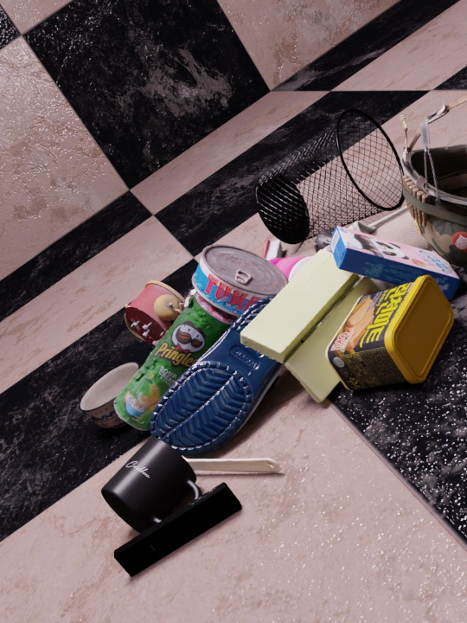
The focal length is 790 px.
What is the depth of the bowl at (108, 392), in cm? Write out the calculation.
Edge pixels: (124, 363), (107, 429)
True size ≈ 10.7 cm
Size in pixels = √((124 - 107)² + (429 - 363)²) = 68 px
Distance from the camera = focal length × true size / size in pixels = 790 × 10.7 / 68 = 124.3 cm
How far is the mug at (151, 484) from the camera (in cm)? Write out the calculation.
Edge pixels: (183, 456), (123, 520)
True size ≈ 10.5 cm
Size in pixels = √((183 - 123)² + (520 - 456)²) = 88 px
Distance from the camera = focal length × true size / size in pixels = 790 × 10.5 / 88 = 94.3 cm
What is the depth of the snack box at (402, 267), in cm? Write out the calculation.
Edge pixels: (329, 245), (459, 280)
True size ≈ 17.3 cm
Size in pixels = √((459 - 329)² + (280 - 245)²) = 135 px
Distance from the camera = focal length × true size / size in pixels = 790 × 17.3 / 135 = 101.2 cm
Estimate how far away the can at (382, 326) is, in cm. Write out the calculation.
Edge pixels: (337, 332), (449, 332)
True size ≈ 13.3 cm
Size in pixels = 449 - 337 = 112 px
Distance from the camera = focal length × true size / size in pixels = 790 × 13.3 / 112 = 93.8 cm
